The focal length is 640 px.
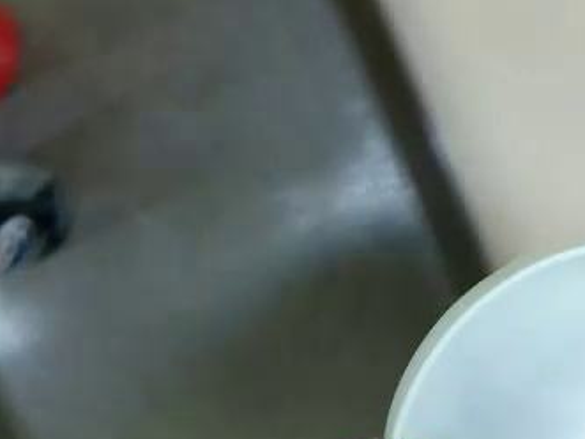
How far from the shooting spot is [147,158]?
291mm

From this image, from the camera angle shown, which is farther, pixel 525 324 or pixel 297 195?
pixel 297 195

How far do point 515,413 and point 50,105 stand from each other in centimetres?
24.5

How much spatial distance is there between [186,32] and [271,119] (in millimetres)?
57

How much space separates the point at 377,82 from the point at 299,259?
92 millimetres

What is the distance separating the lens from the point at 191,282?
0.294 metres

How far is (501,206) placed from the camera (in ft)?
1.041

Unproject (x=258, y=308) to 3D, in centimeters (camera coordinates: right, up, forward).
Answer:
(-1.6, -4.1, 29.4)

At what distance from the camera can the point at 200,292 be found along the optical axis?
0.967 ft

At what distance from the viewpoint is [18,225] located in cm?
26.1

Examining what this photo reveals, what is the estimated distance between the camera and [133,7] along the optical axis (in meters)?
0.287

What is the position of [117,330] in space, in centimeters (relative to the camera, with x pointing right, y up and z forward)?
(-8.5, -5.2, 29.8)

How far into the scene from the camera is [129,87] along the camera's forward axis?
0.950ft

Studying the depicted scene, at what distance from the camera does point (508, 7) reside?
0.312m

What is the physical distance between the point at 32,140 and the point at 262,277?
13.0cm

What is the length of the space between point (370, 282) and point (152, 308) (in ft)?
0.339

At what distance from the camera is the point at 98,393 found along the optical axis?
0.301 metres

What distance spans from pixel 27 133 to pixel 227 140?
0.099m

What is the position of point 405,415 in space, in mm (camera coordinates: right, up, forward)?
(25, -45, 140)
